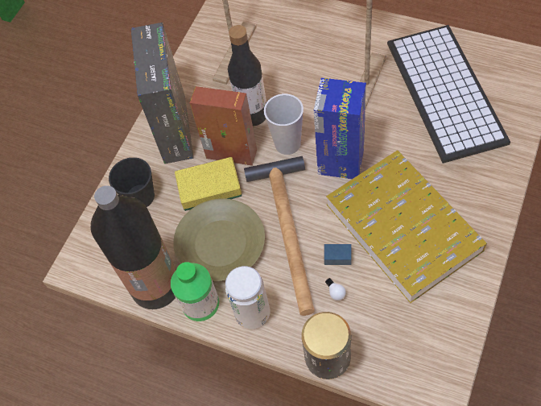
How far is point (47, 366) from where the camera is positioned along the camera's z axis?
2.16 m

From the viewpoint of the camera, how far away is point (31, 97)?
2.66m

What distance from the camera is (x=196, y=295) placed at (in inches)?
46.26

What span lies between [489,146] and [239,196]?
465 mm

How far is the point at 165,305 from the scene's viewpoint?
4.180ft

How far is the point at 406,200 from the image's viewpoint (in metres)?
1.30

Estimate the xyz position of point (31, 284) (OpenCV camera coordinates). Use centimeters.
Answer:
(-72.8, 24.9, 229.6)

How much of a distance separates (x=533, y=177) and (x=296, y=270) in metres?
1.33

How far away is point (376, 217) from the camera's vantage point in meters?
1.29

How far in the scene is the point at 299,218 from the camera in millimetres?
1337

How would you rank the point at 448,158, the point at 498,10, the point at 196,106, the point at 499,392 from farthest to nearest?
the point at 498,10, the point at 499,392, the point at 448,158, the point at 196,106

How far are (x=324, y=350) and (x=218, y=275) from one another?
0.26 m

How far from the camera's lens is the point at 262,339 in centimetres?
123.2

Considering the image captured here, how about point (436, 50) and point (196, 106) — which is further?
point (436, 50)

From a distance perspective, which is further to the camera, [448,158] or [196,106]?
[448,158]

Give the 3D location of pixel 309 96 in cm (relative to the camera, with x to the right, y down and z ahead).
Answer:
(7.7, -20.9, 147.0)

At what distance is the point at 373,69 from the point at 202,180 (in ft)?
1.35
